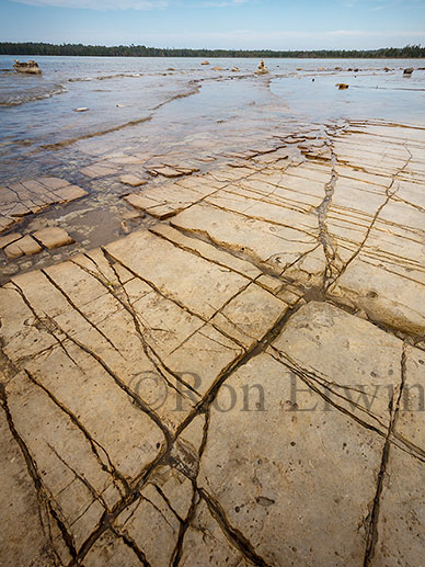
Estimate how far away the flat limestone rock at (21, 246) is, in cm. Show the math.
Edge pixels: (7, 256), (37, 241)
Actual size: about 32.7 cm
Apparent size = sqrt((37 - 7)^2 + (256 - 241)^2) = 34 px
Focal length: about 280 px
Distance from the camera = focal length * actual size / apparent size = 280 * 32.7 / 34 = 269.3 cm
